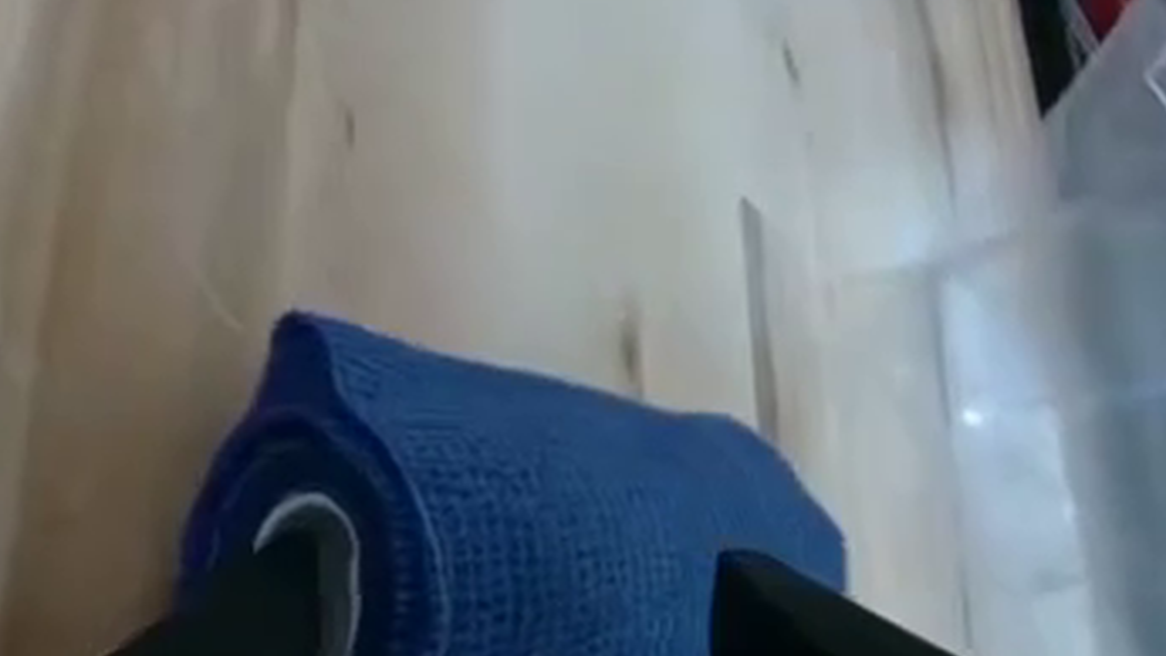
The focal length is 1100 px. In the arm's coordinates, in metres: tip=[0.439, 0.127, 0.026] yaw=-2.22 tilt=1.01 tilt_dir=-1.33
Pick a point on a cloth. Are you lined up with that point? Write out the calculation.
Cloth: pixel (545, 498)
Spot straight below the gripper: (528, 581)
Error right in the image ≈ 0.001 m
Error up in the image ≈ 0.008 m
Image right, in the arm's axes = (cos(yaw), sin(yaw)) = (cos(-2.22), sin(-2.22)) = (-0.605, -0.797)
Image up, in the arm's axes = (-sin(yaw), cos(yaw)) = (0.797, -0.605)
Move = error right × image right + error up × image up = 0.001 × (-0.605, -0.797) + 0.008 × (0.797, -0.605) = (0.006, -0.006) m
New position = tip + move = (0.439, 0.127) + (0.006, -0.006) = (0.445, 0.121) m
Distance to move = √(0.006² + (-0.006)²) = 0.008 m
Lined up (within 0.02 m)? 0.008 < 0.02, so yes
